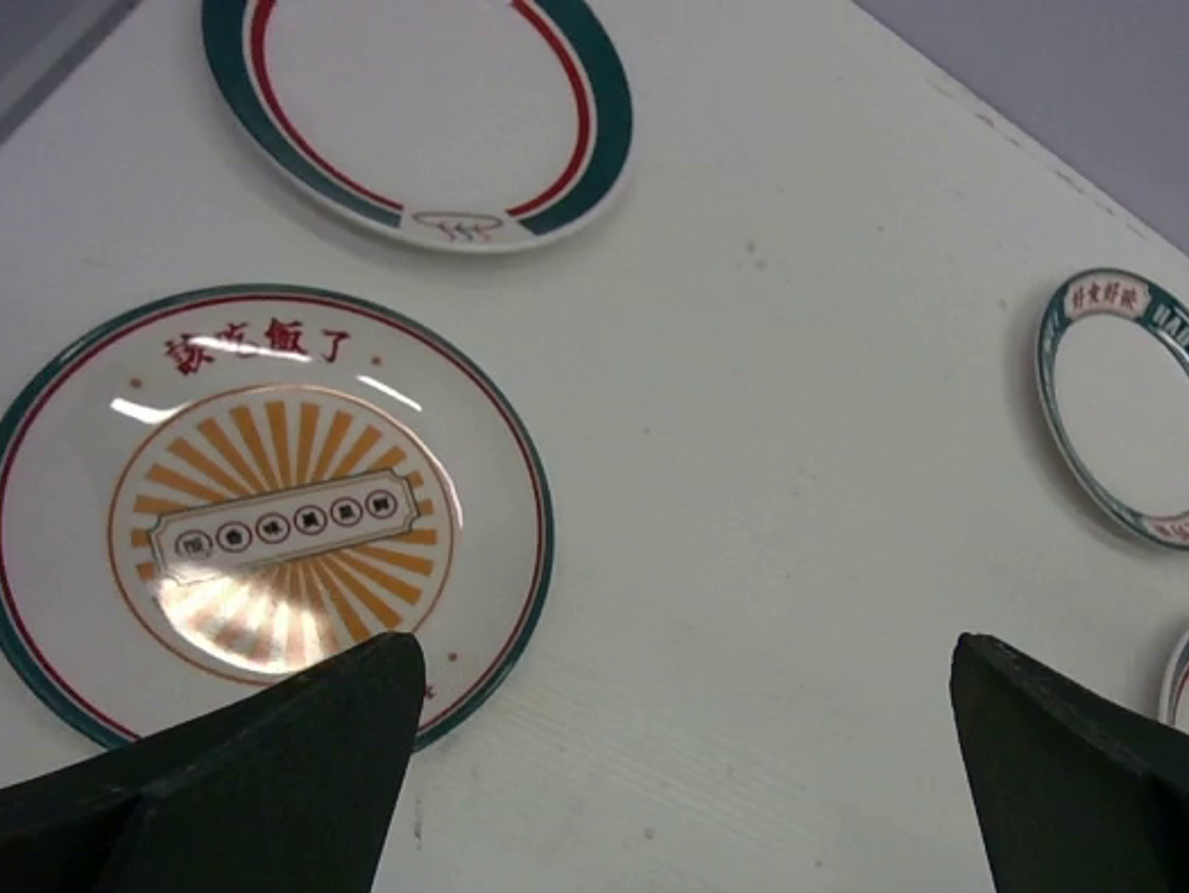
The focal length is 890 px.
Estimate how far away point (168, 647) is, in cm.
32.1
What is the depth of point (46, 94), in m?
0.356
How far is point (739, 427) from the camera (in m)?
0.453
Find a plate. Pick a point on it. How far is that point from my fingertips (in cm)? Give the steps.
Where the fingertips would meet: pixel (684, 653), depth ≈ 14.9 cm
Plate: pixel (374, 100), depth ≈ 41.3 cm
Forward = object depth - fingertip depth = 41.3 - 14.9 = 26.4 cm
Right of the fingertips ≈ -15.7 cm
Down from the fingertips ≈ -23.1 cm
Distance = √(forward² + right² + down²) = √(26.4² + (-15.7)² + (-23.1)²) = 38.4 cm
